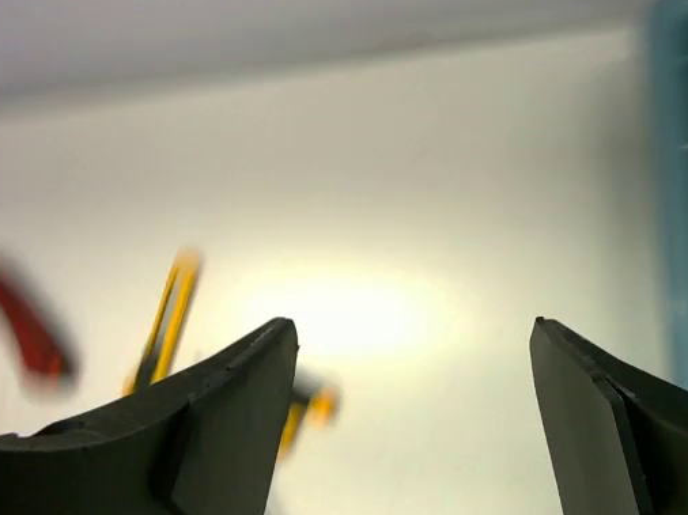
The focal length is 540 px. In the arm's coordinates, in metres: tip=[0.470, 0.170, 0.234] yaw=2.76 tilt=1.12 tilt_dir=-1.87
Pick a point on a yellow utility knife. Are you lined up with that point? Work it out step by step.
Yellow utility knife: pixel (158, 358)
Spot straight below the gripper: (477, 368)
Gap right in the image: about -0.249 m
Gap up in the image: about 0.010 m
Image right, in the arm's axes = (cos(yaw), sin(yaw)) = (cos(2.76), sin(2.76)) = (-0.928, 0.372)
Image up, in the arm's axes = (-sin(yaw), cos(yaw)) = (-0.372, -0.928)
Move = gap right * image right + gap up * image up = -0.249 * (-0.928, 0.372) + 0.010 * (-0.372, -0.928) = (0.227, -0.102) m
Goal = tip + move = (0.470, 0.170) + (0.227, -0.102) = (0.697, 0.068) m
Length of the move = sqrt(0.227^2 + (-0.102)^2) = 0.249 m
Lined up (within 0.02 m)? 0.249 >= 0.02, so no
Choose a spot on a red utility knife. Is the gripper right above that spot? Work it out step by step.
Red utility knife: pixel (45, 362)
Spot straight below the gripper: (477, 368)
Gap right in the image: about -0.357 m
Gap up in the image: about 0.009 m
Image right, in the arm's axes = (cos(yaw), sin(yaw)) = (cos(2.76), sin(2.76)) = (-0.928, 0.372)
Image up, in the arm's axes = (-sin(yaw), cos(yaw)) = (-0.372, -0.928)
Move = gap right * image right + gap up * image up = -0.357 * (-0.928, 0.372) + 0.009 * (-0.372, -0.928) = (0.328, -0.141) m
Goal = tip + move = (0.470, 0.170) + (0.328, -0.141) = (0.798, 0.029) m
Length of the move = sqrt(0.328^2 + (-0.141)^2) = 0.357 m
Lined up (within 0.02 m)? 0.357 >= 0.02, so no
